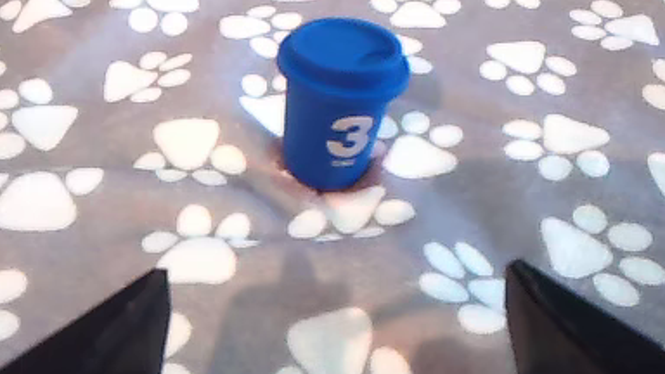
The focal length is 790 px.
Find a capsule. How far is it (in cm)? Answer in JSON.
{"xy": [342, 108], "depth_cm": 20.2}
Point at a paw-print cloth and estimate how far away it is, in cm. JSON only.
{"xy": [6, 111], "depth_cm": 24.9}
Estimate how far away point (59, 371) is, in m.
0.096
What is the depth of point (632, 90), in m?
0.260
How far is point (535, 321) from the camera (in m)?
0.114
